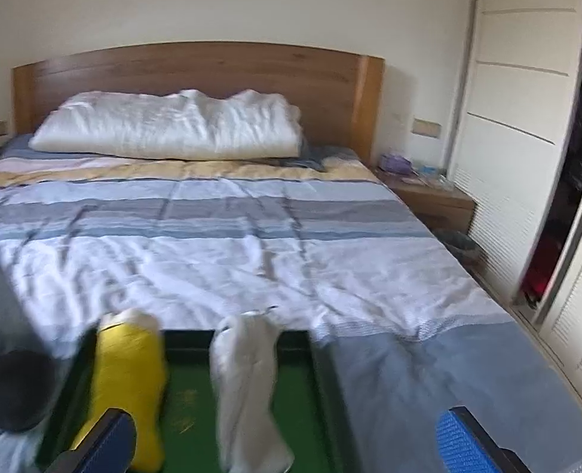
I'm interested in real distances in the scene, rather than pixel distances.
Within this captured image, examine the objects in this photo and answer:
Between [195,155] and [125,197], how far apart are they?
14.45 inches

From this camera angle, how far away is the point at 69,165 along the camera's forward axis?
1234 mm

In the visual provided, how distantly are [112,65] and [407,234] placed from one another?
1.508 metres

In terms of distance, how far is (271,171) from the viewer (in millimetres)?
1293

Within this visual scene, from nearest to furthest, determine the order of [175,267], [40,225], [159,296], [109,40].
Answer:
[159,296] → [175,267] → [40,225] → [109,40]

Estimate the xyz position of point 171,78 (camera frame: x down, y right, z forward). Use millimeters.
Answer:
(-757, -544, 1563)

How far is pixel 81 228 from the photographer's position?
0.795m

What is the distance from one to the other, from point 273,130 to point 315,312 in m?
0.877

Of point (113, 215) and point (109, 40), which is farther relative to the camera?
point (109, 40)

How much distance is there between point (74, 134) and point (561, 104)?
1858 mm

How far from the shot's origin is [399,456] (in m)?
0.357

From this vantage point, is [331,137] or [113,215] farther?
[331,137]

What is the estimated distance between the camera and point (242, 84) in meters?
1.624

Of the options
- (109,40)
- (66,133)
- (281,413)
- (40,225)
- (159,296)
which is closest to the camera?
(281,413)

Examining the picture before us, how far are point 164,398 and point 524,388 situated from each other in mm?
529

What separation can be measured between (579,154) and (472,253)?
70.1 centimetres

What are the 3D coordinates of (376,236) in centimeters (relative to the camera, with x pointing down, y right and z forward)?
(-0.3, 21.1, 90.3)

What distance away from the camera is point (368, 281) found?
702mm

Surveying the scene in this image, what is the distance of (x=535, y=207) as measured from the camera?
1.263 metres

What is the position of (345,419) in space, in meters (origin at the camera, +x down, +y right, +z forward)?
(0.213, 0.066, 0.396)

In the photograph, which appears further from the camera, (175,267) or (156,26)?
(156,26)

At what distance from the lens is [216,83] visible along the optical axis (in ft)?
5.262

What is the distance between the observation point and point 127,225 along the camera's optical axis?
82.6 cm
